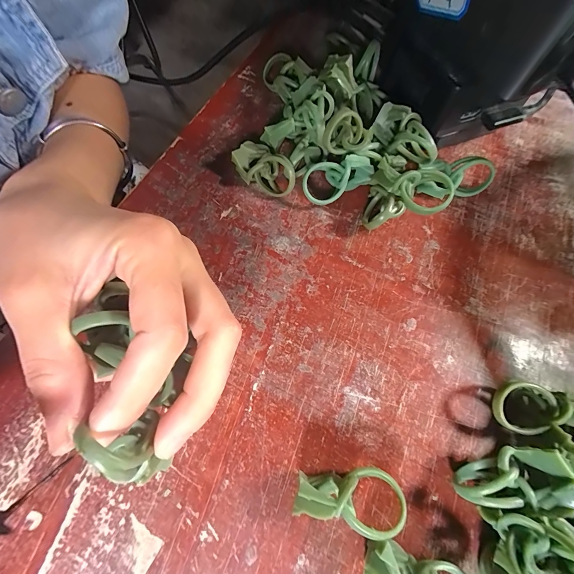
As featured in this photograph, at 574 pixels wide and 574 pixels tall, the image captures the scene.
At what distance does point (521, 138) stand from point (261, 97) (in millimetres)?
197

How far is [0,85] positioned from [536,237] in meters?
0.341

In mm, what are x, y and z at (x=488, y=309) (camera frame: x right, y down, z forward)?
(117, 13, 174)

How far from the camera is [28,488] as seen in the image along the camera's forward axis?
0.138 m

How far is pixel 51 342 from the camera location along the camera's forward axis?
0.102 m

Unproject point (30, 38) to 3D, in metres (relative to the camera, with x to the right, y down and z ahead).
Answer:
(-0.139, -0.135, 0.166)

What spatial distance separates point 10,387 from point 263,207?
0.538 feet

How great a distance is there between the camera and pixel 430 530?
5.36 inches

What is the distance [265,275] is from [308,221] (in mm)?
46

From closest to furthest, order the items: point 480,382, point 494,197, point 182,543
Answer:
1. point 182,543
2. point 480,382
3. point 494,197

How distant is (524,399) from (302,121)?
0.200 m

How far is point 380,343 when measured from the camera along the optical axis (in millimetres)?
166

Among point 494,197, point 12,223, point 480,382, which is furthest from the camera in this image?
point 494,197

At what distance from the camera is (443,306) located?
17.5 centimetres

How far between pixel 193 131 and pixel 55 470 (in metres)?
0.212

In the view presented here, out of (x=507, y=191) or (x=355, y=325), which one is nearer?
(x=355, y=325)

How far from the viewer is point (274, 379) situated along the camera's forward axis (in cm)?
15.8

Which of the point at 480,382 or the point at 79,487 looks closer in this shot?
the point at 79,487

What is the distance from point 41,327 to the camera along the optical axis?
0.336 ft

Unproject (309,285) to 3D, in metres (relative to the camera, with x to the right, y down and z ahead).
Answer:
(0.014, -0.001, 0.177)

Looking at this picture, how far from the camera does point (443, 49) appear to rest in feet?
0.569

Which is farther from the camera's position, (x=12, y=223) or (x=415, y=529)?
(x=415, y=529)

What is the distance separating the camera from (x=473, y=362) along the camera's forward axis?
164 millimetres
